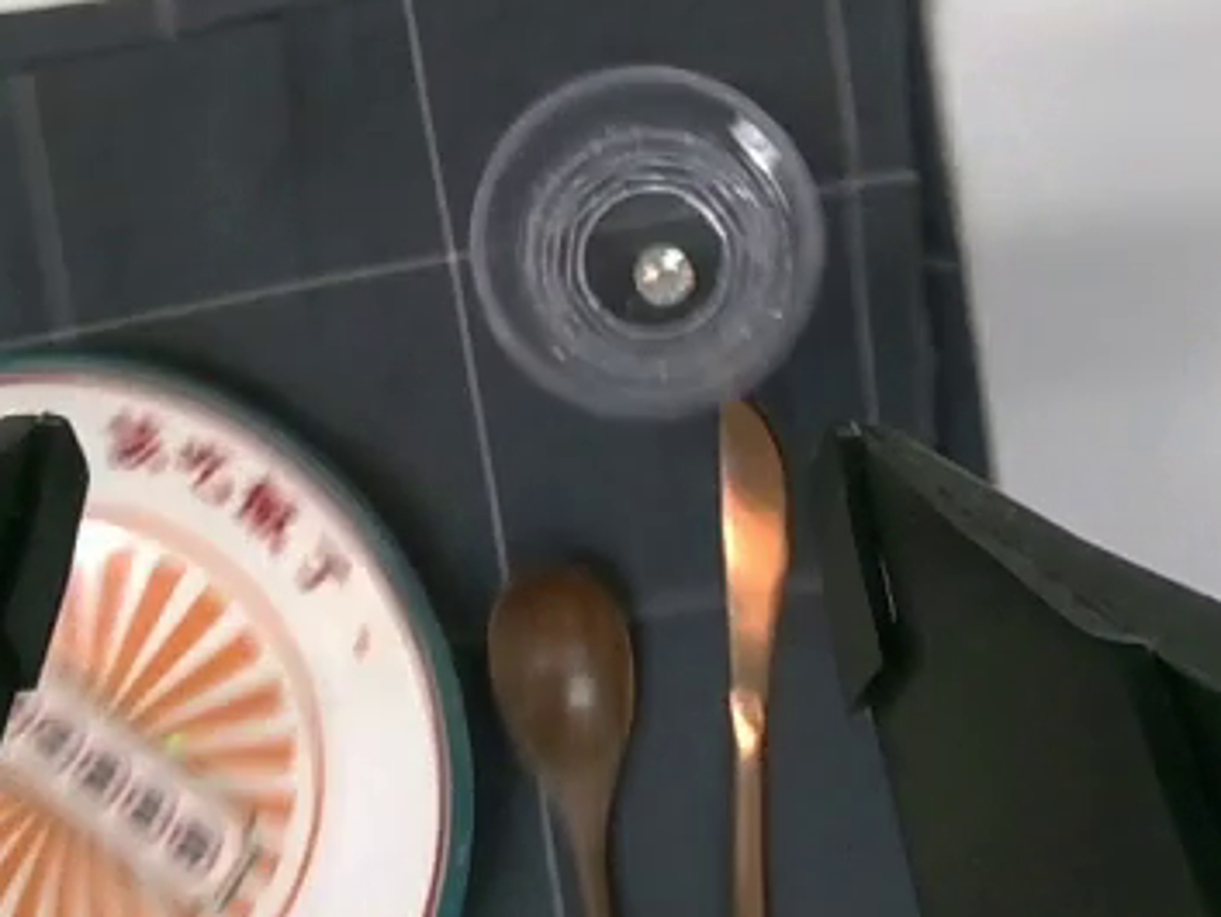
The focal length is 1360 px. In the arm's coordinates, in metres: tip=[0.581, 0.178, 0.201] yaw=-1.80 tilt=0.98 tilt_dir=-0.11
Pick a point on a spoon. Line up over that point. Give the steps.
Spoon: pixel (558, 645)
Where the gripper would land: (599, 433)
Gap right in the picture ≈ -0.008 m
Gap up in the picture ≈ -0.046 m
Picture right, in the arm's axes = (cos(yaw), sin(yaw)) = (cos(-1.80), sin(-1.80)) = (-0.227, -0.974)
Picture up, in the arm's axes = (-sin(yaw), cos(yaw)) = (0.974, -0.227)
Move = gap right · picture right + gap up · picture up = -0.008 · (-0.227, -0.974) + (-0.046) · (0.974, -0.227) = (-0.043, 0.018) m
New position = tip + move = (0.581, 0.178) + (-0.043, 0.018) = (0.538, 0.196) m
Distance to move = √((-0.043)² + 0.018²) = 0.047 m
Lined up before the move (within 0.02 m)? 0.047 ≥ 0.02, so no
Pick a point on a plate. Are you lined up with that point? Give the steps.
Plate: pixel (212, 870)
Where the gripper would land: (599, 433)
Gap right in the picture ≈ -0.092 m
Gap up in the picture ≈ -0.104 m
Picture right, in the arm's axes = (cos(yaw), sin(yaw)) = (cos(-1.80), sin(-1.80)) = (-0.227, -0.974)
Picture up, in the arm's axes = (-sin(yaw), cos(yaw)) = (0.974, -0.227)
Move = gap right · picture right + gap up · picture up = -0.092 · (-0.227, -0.974) + (-0.104) · (0.974, -0.227) = (-0.080, 0.113) m
New position = tip + move = (0.581, 0.178) + (-0.080, 0.113) = (0.501, 0.291) m
Distance to move = √((-0.080)² + 0.113²) = 0.138 m
Lined up (within 0.02 m)? 0.138 ≥ 0.02, so no
